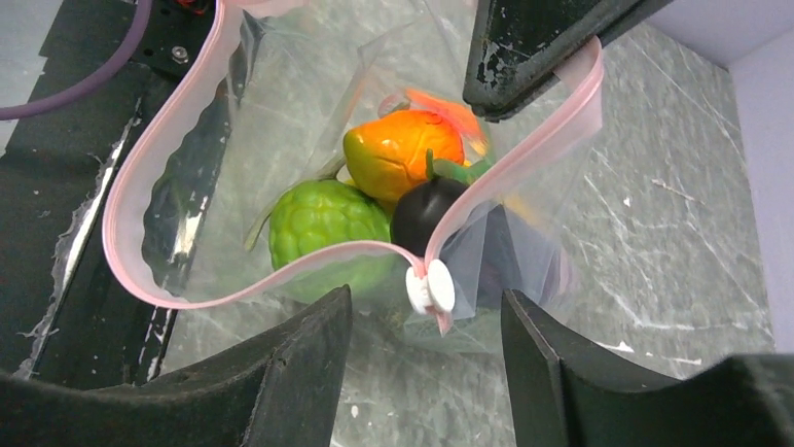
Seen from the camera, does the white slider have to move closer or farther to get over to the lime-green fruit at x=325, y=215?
Farther

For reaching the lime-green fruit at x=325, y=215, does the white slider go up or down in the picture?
Up

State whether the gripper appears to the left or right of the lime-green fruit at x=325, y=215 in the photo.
Right

